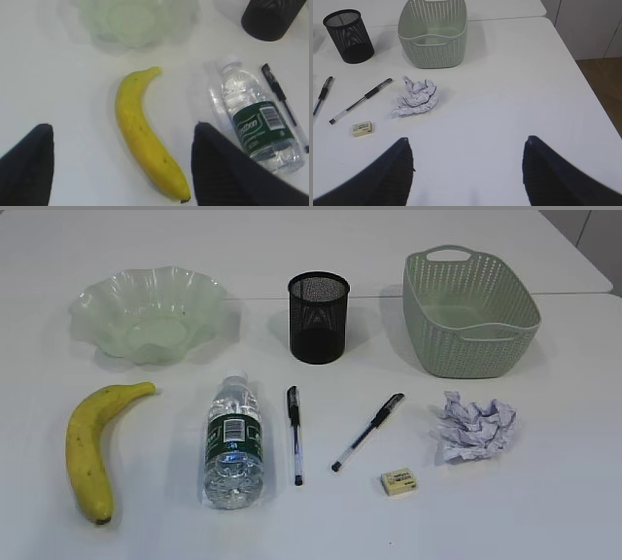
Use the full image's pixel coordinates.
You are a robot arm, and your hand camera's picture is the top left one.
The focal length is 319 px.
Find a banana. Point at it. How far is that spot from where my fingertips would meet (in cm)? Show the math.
Where the fingertips would meet: pixel (123, 146), depth: about 12.0 cm
Banana: pixel (147, 134), depth: about 40.1 cm
Forward = object depth - fingertip depth = 40.1 - 12.0 = 28.1 cm
Right of the fingertips: about 3.6 cm
Down from the fingertips: about 5.9 cm
Distance = sqrt(forward^2 + right^2 + down^2) = sqrt(28.1^2 + 3.6^2 + 5.9^2) = 28.9 cm
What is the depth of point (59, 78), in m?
0.491
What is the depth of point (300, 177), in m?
0.419
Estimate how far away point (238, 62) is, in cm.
47.8
